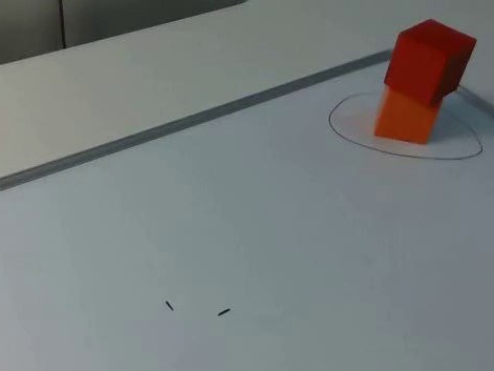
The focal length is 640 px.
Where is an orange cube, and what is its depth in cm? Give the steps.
Pixel: (406, 120)
Edge pixels: (379, 110), (434, 124)
Size in pixels = √((434 − 379)² + (124 − 110)²) = 57 px
Physical size ≈ 5.2 cm
Distance from the camera = focal length × physical size / size in pixels = 640 × 5.2 / 57 = 58.4 cm
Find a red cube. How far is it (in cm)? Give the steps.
Pixel: (432, 53)
Edge pixels: (394, 47), (462, 76)
Size in pixels = √((462 − 394)² + (76 − 47)²) = 74 px
Physical size ≈ 6.7 cm
Distance from the camera = focal length × physical size / size in pixels = 640 × 6.7 / 74 = 57.9 cm
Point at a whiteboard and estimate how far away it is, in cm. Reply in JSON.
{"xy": [82, 277], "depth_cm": 50.9}
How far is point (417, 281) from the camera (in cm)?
51.6
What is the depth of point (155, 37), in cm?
78.2
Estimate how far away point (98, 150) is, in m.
0.620
